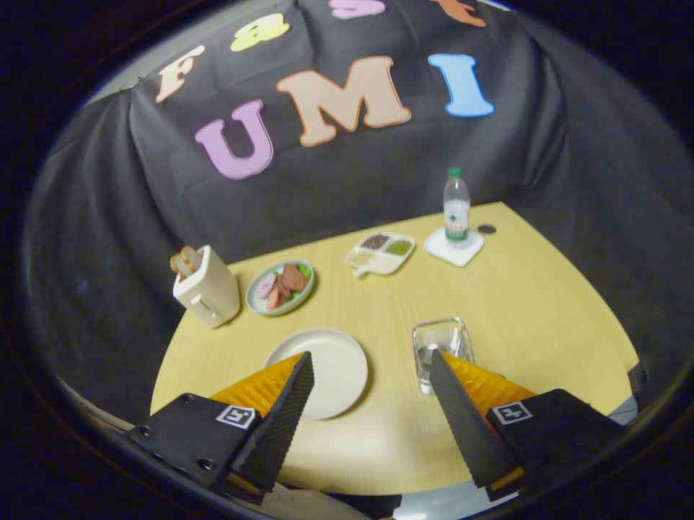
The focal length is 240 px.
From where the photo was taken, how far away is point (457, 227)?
513 mm

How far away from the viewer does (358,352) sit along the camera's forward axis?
39.6cm

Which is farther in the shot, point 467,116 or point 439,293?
point 467,116

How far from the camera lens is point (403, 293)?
509mm

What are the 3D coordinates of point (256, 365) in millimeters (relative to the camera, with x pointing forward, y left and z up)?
(451, 207, -261)

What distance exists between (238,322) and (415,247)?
1.801ft

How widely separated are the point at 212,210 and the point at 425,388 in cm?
96.3

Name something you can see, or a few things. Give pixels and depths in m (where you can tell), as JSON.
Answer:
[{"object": "white coaster", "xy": [451, 255], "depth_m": 0.555}, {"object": "cream plate", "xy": [333, 365], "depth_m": 0.400}, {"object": "divided dish", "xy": [380, 253], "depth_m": 0.650}, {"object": "small dark disc", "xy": [486, 229], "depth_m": 0.607}, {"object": "wooden table", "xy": [543, 318], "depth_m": 0.325}, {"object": "water bottle", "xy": [456, 206]}]

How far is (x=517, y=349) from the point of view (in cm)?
30.2

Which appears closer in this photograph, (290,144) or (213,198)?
(290,144)

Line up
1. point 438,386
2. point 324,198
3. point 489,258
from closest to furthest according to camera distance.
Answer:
point 438,386 → point 489,258 → point 324,198

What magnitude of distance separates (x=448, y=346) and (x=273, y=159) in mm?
774

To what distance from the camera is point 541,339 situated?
29.3 centimetres

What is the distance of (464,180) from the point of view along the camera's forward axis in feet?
2.28

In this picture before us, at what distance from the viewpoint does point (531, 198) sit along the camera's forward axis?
26.19 inches

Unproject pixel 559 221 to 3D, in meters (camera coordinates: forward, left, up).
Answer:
(0.620, -0.801, 0.186)

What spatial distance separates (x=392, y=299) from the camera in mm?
505

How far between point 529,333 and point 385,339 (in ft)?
0.92
